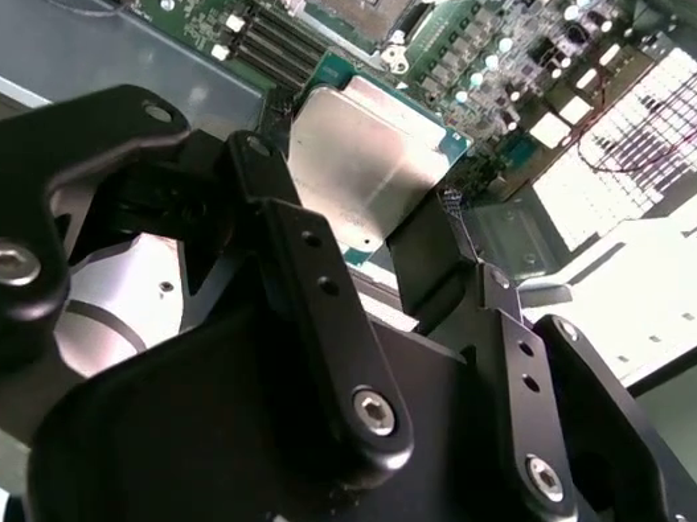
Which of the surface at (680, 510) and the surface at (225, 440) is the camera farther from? the surface at (680, 510)
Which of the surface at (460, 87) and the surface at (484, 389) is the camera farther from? the surface at (460, 87)
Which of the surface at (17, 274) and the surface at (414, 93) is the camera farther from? the surface at (414, 93)
